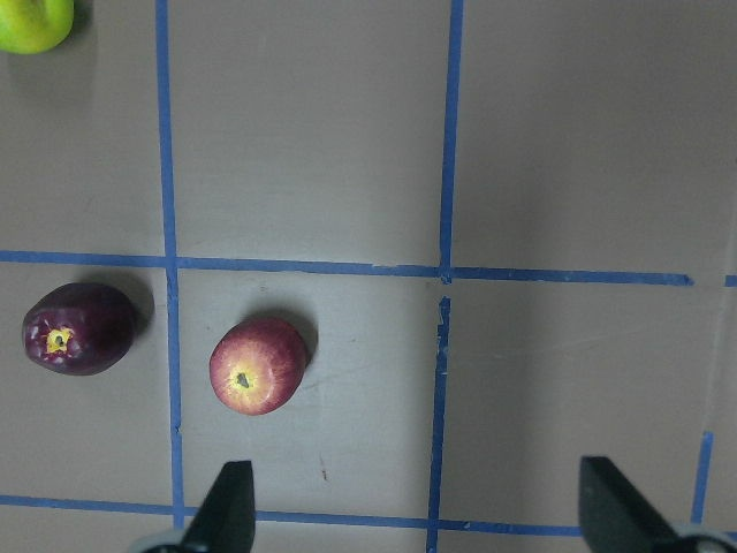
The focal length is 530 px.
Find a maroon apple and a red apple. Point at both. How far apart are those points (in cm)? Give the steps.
Maroon apple: at (81, 327), depth: about 40.9 cm
Red apple: at (259, 360), depth: about 41.4 cm
Difference across the image: about 13.8 cm
Depth difference = 41.4 - 40.9 = 0.5 cm
Total distance = sqrt(difference across the image^2 + depth difference^2) = sqrt(13.8^2 + 0.5^2) = 13.8 cm
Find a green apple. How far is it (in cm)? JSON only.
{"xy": [35, 25], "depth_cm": 39.6}
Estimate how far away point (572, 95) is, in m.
0.43
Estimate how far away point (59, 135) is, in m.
0.46
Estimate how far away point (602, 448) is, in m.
0.48
